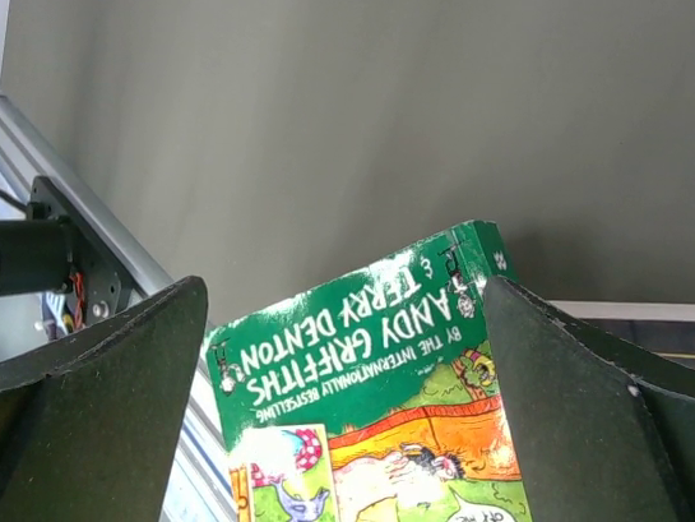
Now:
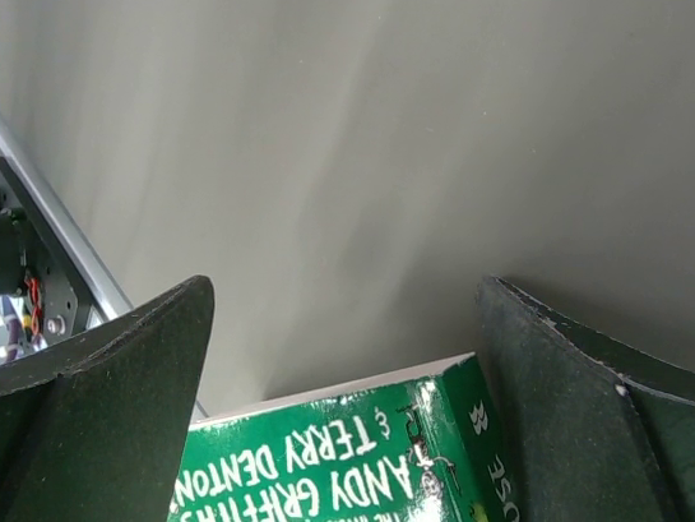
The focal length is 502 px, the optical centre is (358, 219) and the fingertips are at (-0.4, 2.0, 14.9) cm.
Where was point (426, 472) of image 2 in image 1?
[461, 295]
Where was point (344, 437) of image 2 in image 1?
[394, 287]
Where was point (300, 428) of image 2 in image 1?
[356, 289]
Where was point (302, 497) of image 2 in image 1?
[357, 344]
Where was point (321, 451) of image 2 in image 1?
[374, 303]
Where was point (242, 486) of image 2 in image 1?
[304, 348]
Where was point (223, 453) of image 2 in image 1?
[287, 324]
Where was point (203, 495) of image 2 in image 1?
[267, 363]
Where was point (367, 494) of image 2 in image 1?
[413, 327]
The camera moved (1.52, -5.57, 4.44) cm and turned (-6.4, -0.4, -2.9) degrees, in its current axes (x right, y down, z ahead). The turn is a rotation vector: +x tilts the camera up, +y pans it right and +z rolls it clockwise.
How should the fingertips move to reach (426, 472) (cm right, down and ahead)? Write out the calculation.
Same point in image 1: (461, 295)
Lens distortion: small
Corrected for the turn = (461, 295) rotated by (6.4, 0.4, 2.9) degrees = (461, 244)
Shift in y = 244 − 472 = -228 px
Pixels from centre = 244 − 219 = 25 px
Depth = (focal length × move down − pixels from centre × move ahead) / shift = (502 × (-5.57) − 25 × 4.44) / (-228) = (-2796.14 − 111) / (-228) = -2907.14 / (-228) = 12.8 cm
Right of the camera = (x − centre x) × depth / focal length = (426 − 358) × 12.8 / 502 = 1.7 cm
Down from the camera = (y − centre y) × depth / focal length = (472 − 219) × 12.8 / 502 = 6.5 cm
Offset = (right, down, depth) − fingertips = (1.7, 6.5, 12.8) − (-0.4, 2.0, 14.9) = (2.1, 4.5, -2.1) cm
Between the fingers? maybe
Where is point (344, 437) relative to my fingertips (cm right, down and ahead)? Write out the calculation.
Same point in image 1: (394, 287)
Lens distortion: small
Corrected for the turn = (394, 287) rotated by (6.4, 0.4, 2.9) degrees = (395, 232)
Shift in y = 232 − 437 = -205 px
Pixels from centre = 232 − 219 = 13 px
Depth = (focal length × move down − pixels from centre × move ahead) / shift = (502 × (-5.57) − 13 × 4.44) / (-205) = (-2796.14 − 57.72) / (-205) = -2853.86 / (-205) = 13.9 cm
Right of the camera = (x − centre x) × depth / focal length = (344 − 358) × 13.9 / 502 = -0.4 cm
Down from the camera = (y − centre y) × depth / focal length = (437 − 219) × 13.9 / 502 = 6.0 cm
Offset = (right, down, depth) − fingertips = (-0.4, 6.0, 13.9) − (-0.4, 2.0, 14.9) = (0.0, 4.0, -1.0) cm
Between the fingers? no
